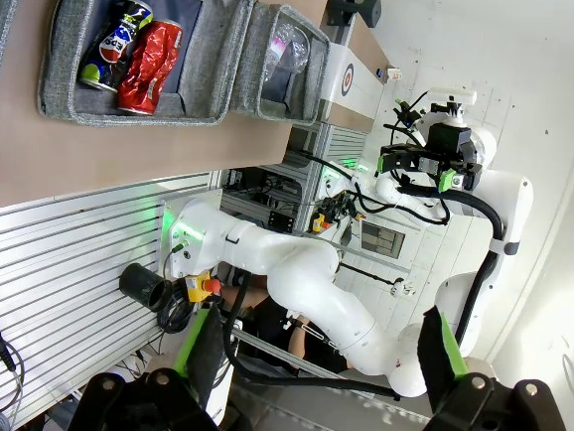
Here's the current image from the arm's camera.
Q1. Of point (123, 40) and point (26, 259), is the latter farther from the camera? True or false?
A1. True

Q2. Need the farther of point (284, 404) and point (515, 81) from the camera.
A2. point (284, 404)

Q3. Quick one: depth of point (518, 363) in centimeters?
A3. 244.2

Q4. Could you work out the distance between point (54, 125) and point (26, 259) in centimeters?
A4. 28.7

Q5. What's the camera depth reading for point (54, 125) in centimeters?
A5. 35.2

